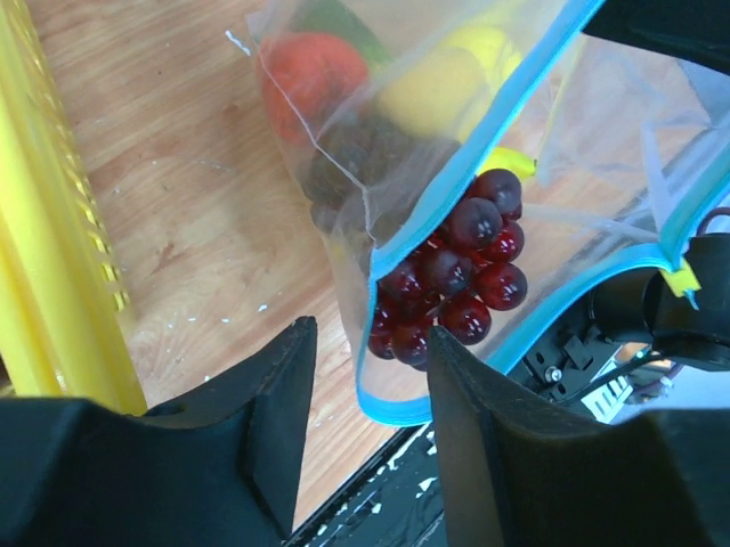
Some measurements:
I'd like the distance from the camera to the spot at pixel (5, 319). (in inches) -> 2.4 in.
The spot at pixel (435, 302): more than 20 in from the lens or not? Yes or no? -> No.
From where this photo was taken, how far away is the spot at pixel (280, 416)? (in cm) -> 10.0 cm.
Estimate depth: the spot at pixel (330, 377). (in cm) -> 32.5 cm.
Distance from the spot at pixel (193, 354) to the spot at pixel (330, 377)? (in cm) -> 9.6 cm.
